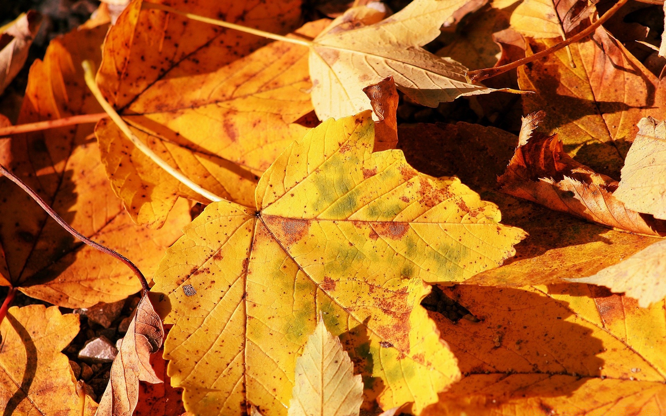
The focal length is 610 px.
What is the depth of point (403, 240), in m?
0.17
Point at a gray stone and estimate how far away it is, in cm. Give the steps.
Location: (99, 351)
Endpoints: (78, 353), (117, 349)
Span in pixels = sqrt((117 - 78)^2 + (353 - 349)^2) = 39 px
Actual span: about 1.3 cm
Depth = focal length * actual span / span in pixels = 610 * 1.3 / 39 = 20.3 cm
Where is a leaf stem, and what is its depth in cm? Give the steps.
Location: (136, 140)
Endpoints: (81, 64), (213, 201)
Span in pixels = sqrt((213 - 81)^2 + (201 - 64)^2) = 190 px
Actual span: about 6.2 cm
Depth = focal length * actual span / span in pixels = 610 * 6.2 / 190 = 19.9 cm
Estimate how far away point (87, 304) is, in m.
0.20
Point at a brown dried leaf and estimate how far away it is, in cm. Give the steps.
Location: (133, 363)
Endpoints: (113, 415), (152, 304)
Span in pixels = sqrt((152 - 113)^2 + (415 - 304)^2) = 118 px
Actual span: about 3.4 cm
Depth = focal length * actual span / span in pixels = 610 * 3.4 / 118 = 17.6 cm
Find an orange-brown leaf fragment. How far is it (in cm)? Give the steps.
Location: (384, 112)
Endpoints: (382, 80), (386, 148)
Span in pixels = sqrt((386 - 382)^2 + (148 - 80)^2) = 68 px
Actual span: about 2.0 cm
Depth = focal length * actual span / span in pixels = 610 * 2.0 / 68 = 17.9 cm
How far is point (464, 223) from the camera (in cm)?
16.9
